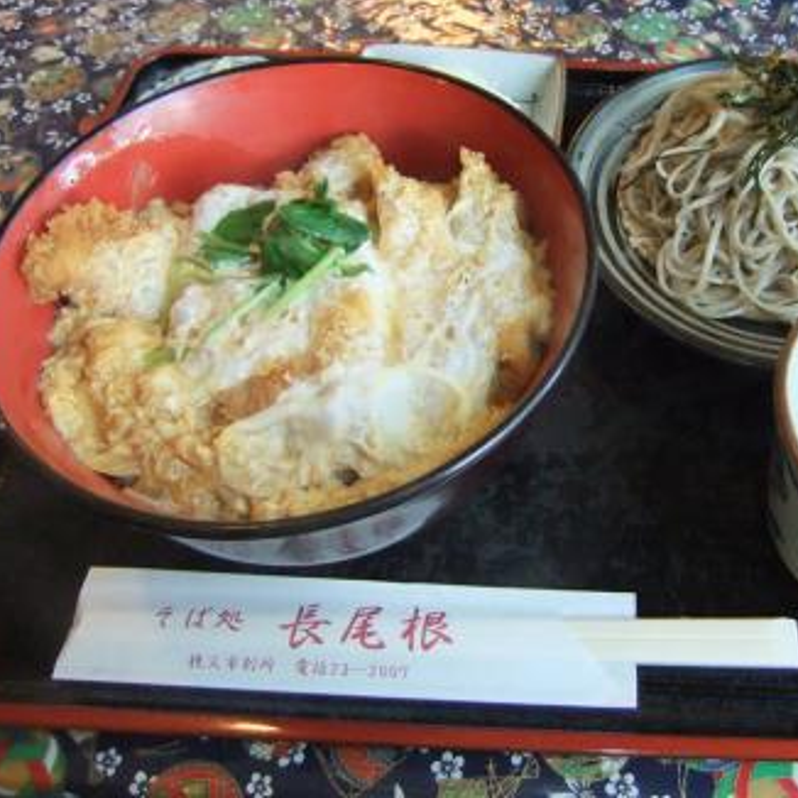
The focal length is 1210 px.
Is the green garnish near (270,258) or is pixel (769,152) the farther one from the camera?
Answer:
pixel (769,152)
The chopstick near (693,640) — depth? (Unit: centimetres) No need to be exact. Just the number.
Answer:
31
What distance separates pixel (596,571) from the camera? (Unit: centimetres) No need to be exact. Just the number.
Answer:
34
